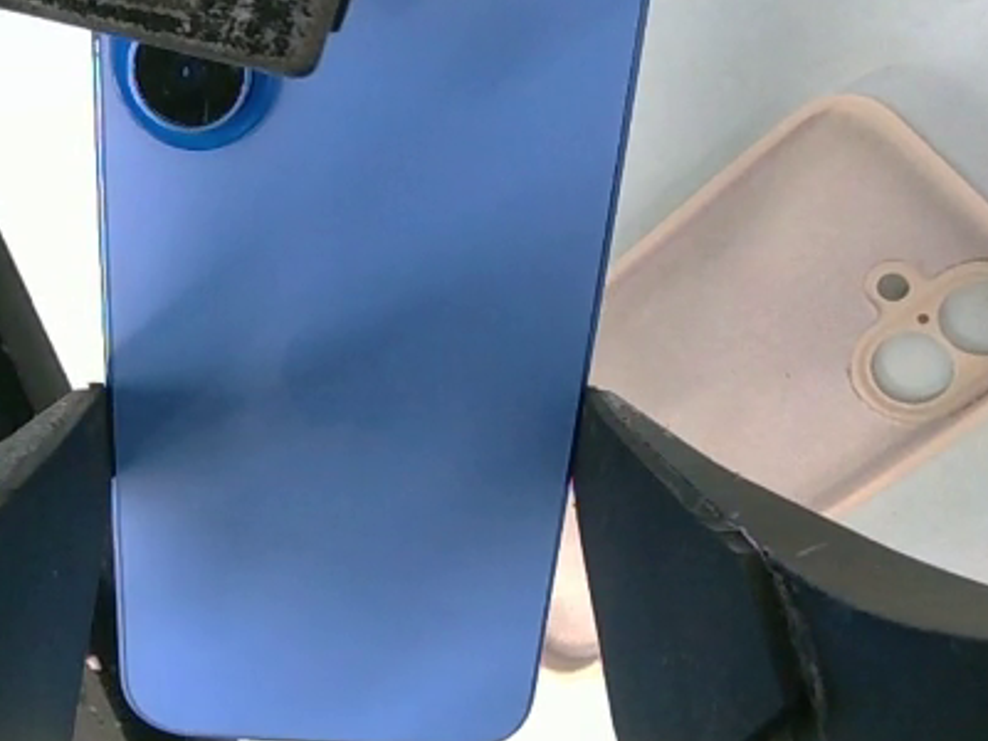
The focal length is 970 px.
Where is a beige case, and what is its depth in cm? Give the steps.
Pixel: (747, 317)
Endpoints: (705, 189), (930, 449)
Span in pixels = √((930 - 705)² + (449 - 189)²) = 344 px
True span ≈ 7.6 cm
Distance from the camera = focal length · true span / span in pixels = 970 · 7.6 / 344 = 21.4 cm
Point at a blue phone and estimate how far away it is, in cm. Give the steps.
Pixel: (356, 250)
Endpoints: (105, 247), (597, 312)
Span in pixels = √((597 - 105)² + (312 - 247)²) = 496 px
True span ≈ 7.0 cm
Distance from the camera = focal length · true span / span in pixels = 970 · 7.0 / 496 = 13.7 cm
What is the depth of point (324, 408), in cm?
14.3
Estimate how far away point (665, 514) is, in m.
0.103
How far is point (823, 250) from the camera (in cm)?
22.1
